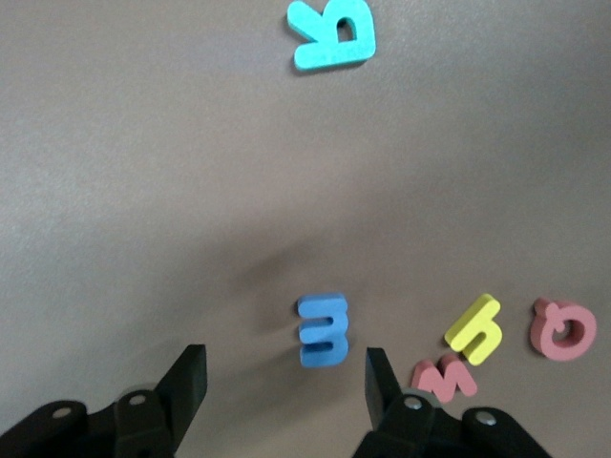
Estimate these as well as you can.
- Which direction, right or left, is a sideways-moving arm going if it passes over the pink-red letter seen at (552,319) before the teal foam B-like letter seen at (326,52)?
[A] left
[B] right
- A
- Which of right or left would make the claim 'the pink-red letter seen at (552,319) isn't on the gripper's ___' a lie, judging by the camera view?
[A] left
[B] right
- B
